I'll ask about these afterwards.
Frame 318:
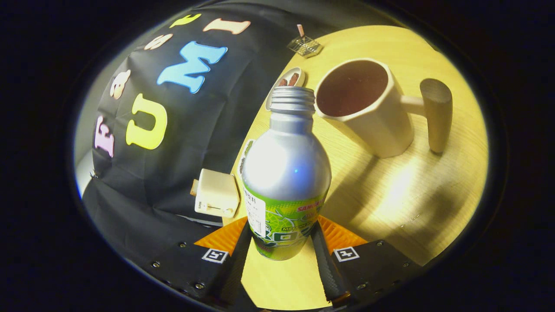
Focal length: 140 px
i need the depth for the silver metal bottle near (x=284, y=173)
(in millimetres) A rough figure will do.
76 mm.

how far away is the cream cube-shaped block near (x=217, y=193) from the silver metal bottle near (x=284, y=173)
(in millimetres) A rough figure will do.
387 mm.

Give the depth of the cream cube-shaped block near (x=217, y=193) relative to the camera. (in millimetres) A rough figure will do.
391 mm.

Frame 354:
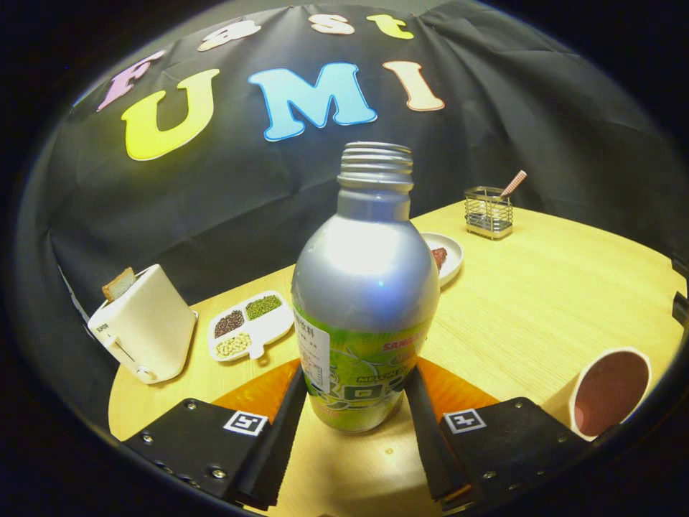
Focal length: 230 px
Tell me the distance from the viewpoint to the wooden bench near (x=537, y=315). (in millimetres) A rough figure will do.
220 mm.

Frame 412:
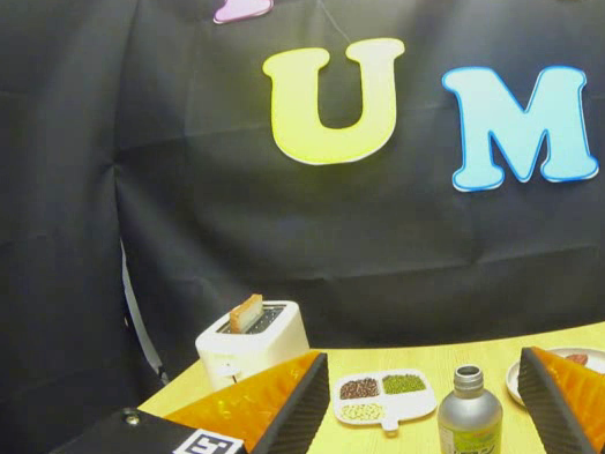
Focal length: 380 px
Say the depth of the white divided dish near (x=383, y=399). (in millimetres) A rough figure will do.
506 mm.

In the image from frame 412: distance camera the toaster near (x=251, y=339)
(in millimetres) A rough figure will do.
490 mm.

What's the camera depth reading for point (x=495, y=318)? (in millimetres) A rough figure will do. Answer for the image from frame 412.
718 mm.

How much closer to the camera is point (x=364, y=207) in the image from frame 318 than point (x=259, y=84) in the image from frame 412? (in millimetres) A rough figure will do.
671 mm.

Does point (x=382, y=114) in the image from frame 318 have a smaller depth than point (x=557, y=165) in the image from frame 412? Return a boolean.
True

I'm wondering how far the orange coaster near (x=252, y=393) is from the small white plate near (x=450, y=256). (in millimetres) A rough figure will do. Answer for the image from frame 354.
384 mm.

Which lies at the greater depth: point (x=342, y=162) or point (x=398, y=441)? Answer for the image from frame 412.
Point (x=342, y=162).

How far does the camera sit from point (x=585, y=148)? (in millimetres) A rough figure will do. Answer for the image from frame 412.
645 mm.

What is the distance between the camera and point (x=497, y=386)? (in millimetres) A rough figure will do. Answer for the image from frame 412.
485 mm.

